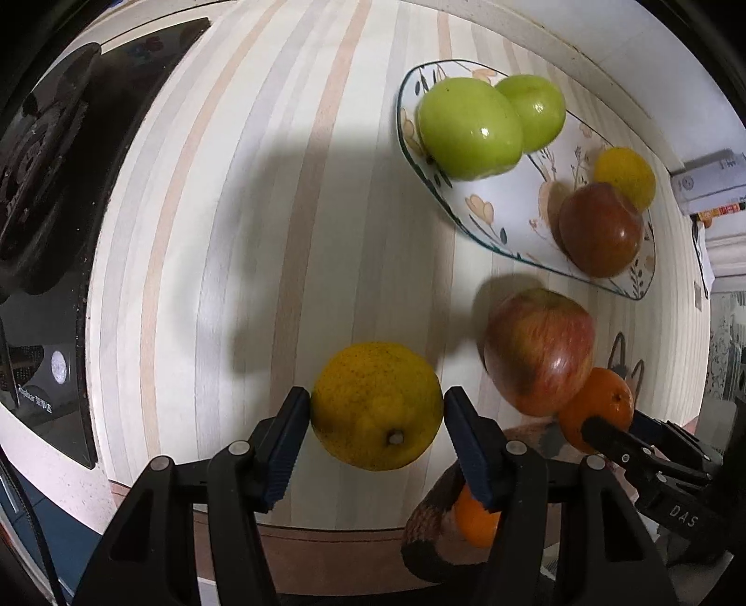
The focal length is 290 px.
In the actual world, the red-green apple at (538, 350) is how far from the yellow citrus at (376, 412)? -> 7.2 centimetres
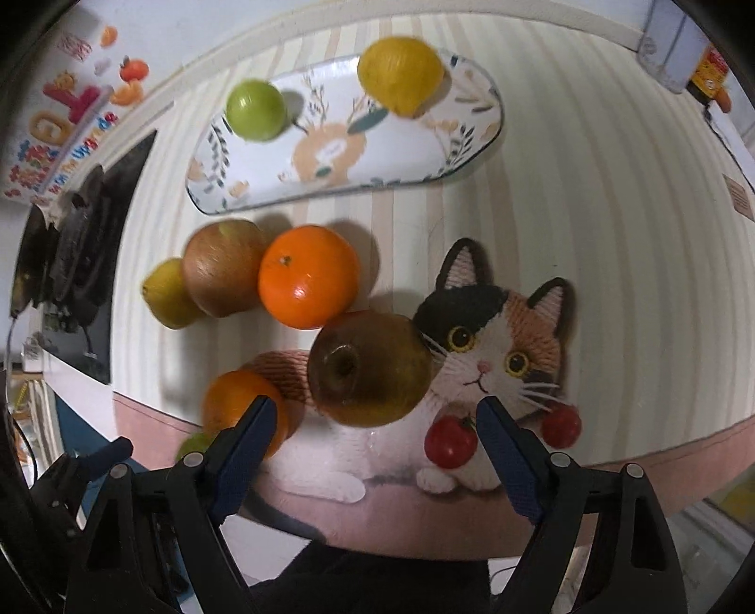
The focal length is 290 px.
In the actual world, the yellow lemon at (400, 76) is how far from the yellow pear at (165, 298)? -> 22.9 centimetres
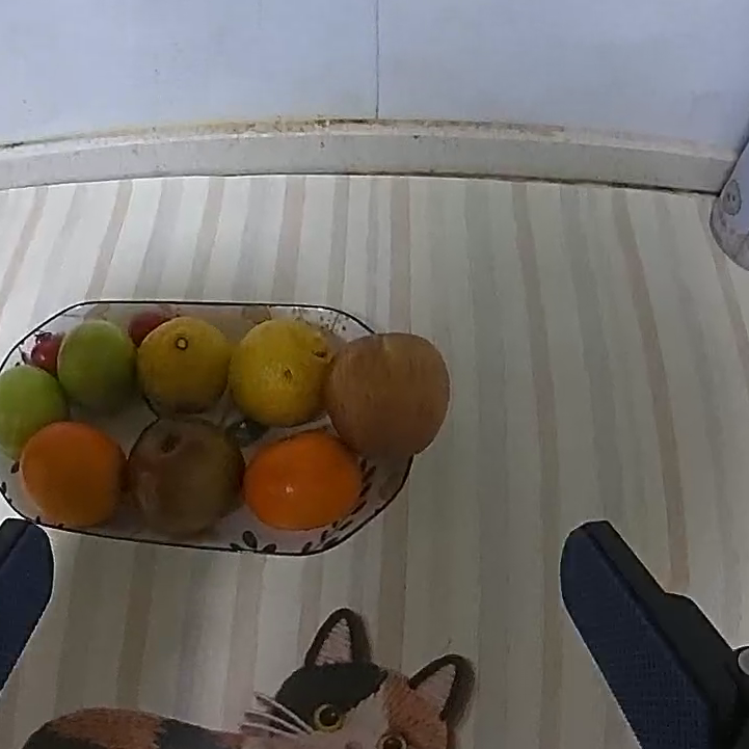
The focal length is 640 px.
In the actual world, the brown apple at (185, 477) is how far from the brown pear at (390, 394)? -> 11.3 centimetres
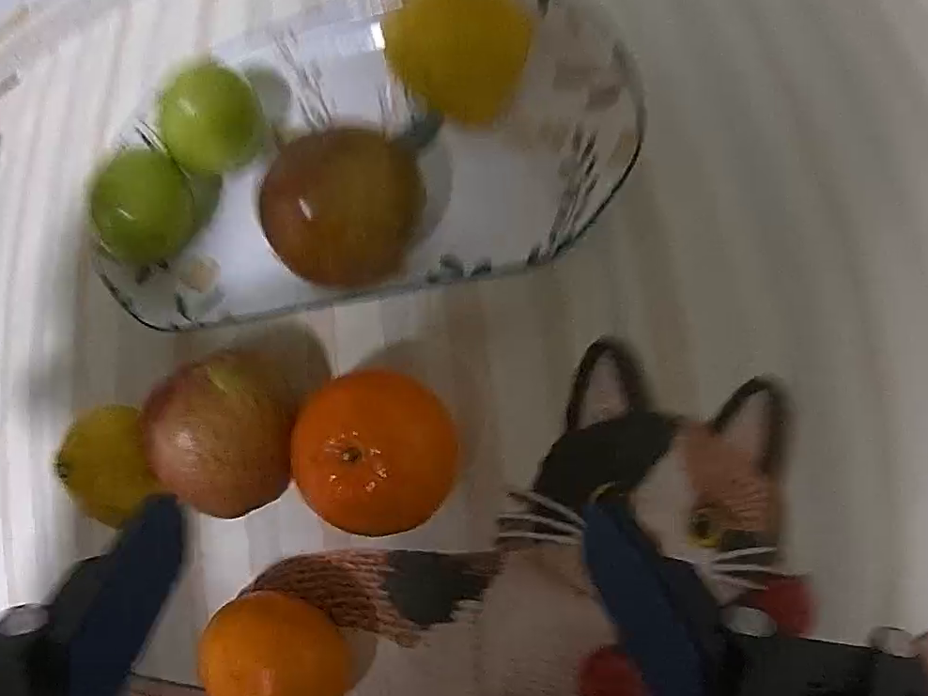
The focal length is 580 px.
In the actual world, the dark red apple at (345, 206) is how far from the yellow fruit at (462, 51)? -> 7.8 centimetres
